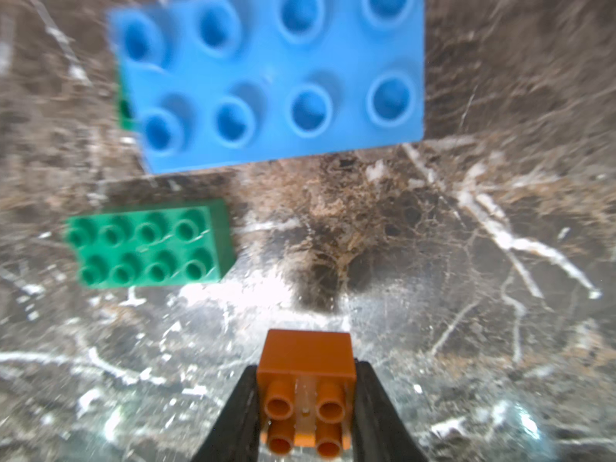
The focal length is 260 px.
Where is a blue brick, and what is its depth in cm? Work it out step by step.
Position in the image: (253, 79)
Edge pixels: (129, 92), (423, 55)
Size in pixels = √((423 − 129)² + (92 − 55)²) = 296 px
True size ≈ 6.3 cm
Distance from the camera = focal length × true size / size in pixels = 260 × 6.3 / 296 = 5.5 cm
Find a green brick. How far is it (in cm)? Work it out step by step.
Position in the image: (153, 246)
Edge pixels: (76, 255), (230, 239)
Size in pixels = √((230 − 76)² + (255 − 239)²) = 155 px
True size ≈ 6.7 cm
Distance from the camera = focal length × true size / size in pixels = 260 × 6.7 / 155 = 11.2 cm
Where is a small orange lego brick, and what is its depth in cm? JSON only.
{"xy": [307, 377], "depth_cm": 8.2}
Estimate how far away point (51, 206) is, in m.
0.13
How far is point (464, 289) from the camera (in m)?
0.13
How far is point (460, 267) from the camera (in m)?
0.12
